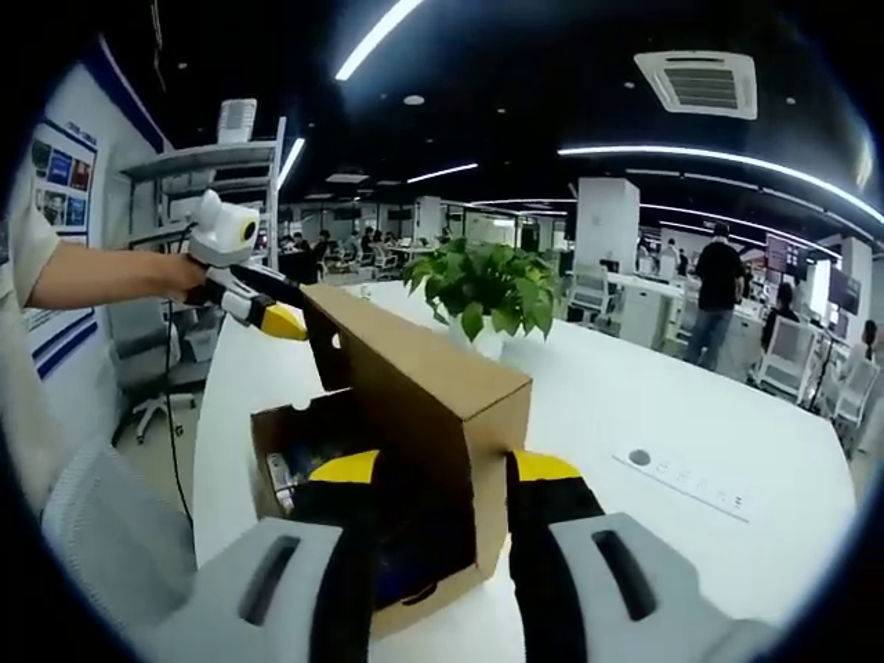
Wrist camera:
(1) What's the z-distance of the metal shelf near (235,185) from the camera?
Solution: ~2.411 m
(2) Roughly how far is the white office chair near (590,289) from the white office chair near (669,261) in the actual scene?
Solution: ~2.687 m
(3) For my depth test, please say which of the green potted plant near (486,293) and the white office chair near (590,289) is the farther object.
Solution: the white office chair
